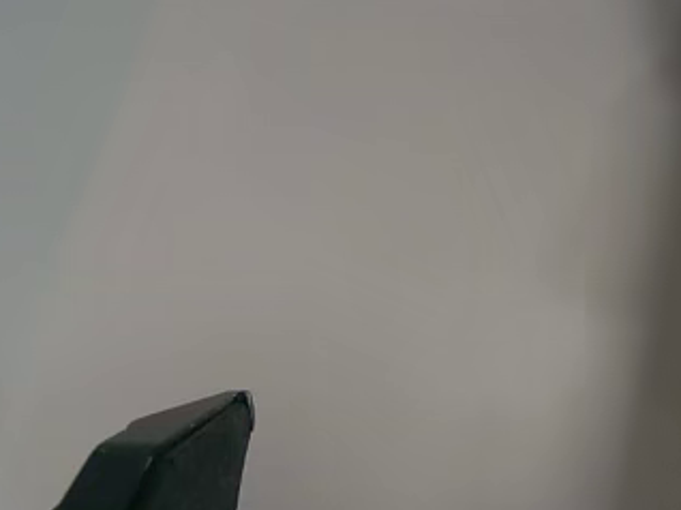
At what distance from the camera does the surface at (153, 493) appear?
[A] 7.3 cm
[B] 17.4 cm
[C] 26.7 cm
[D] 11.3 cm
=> A
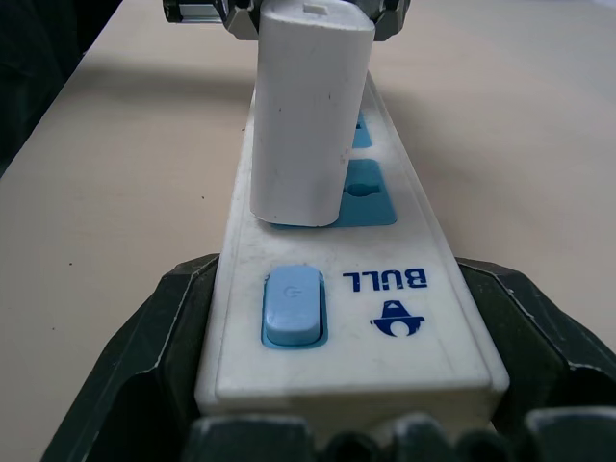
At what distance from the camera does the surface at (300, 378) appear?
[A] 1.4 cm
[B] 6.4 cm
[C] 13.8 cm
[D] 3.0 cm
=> B
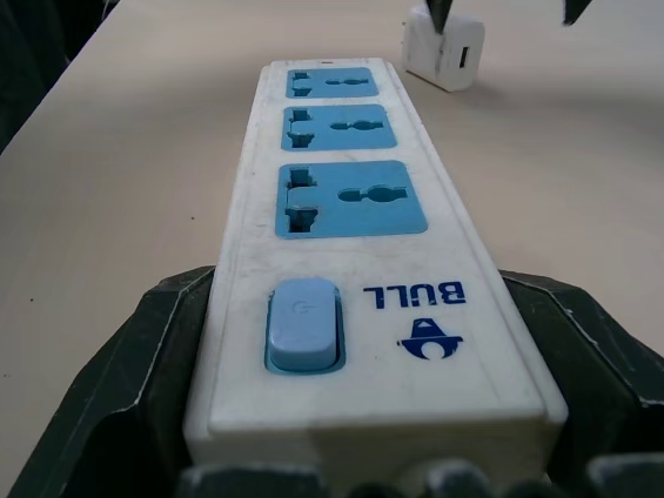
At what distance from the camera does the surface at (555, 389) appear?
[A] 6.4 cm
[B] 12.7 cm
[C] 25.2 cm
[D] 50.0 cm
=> A
